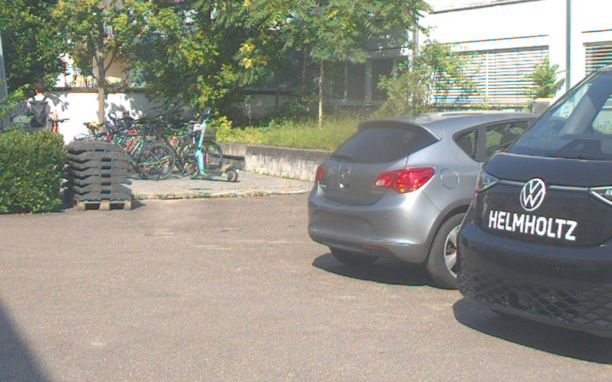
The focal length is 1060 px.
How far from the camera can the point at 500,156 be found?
778cm

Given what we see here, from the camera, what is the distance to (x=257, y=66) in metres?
24.5

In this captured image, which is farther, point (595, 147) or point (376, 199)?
point (376, 199)

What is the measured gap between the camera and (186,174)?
21.7m

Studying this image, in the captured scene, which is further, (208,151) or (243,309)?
(208,151)

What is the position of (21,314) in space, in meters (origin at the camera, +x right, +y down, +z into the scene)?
(-2.05, 0.85, 7.66)

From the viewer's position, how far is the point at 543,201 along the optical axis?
276 inches

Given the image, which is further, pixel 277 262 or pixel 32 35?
pixel 32 35

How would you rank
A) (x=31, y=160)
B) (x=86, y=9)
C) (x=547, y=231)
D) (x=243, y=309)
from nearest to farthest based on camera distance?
(x=547, y=231)
(x=243, y=309)
(x=31, y=160)
(x=86, y=9)

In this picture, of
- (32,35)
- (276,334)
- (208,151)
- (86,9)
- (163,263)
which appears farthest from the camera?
(32,35)

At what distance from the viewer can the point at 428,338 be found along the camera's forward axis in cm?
730

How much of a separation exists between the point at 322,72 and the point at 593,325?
851 inches

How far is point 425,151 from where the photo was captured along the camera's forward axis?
364 inches

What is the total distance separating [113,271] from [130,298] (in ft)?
4.95

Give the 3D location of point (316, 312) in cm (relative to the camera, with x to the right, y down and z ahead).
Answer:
(7, 87, 810)

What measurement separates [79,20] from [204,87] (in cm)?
394

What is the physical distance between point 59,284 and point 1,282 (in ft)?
1.80

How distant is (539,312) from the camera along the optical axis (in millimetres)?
7030

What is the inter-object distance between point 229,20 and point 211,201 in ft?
24.8

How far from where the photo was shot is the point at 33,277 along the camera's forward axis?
30.9 ft

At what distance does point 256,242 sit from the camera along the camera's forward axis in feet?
40.5

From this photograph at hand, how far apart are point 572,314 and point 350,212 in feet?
9.76

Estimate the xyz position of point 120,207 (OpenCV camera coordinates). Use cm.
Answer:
(-283, 25, 1617)
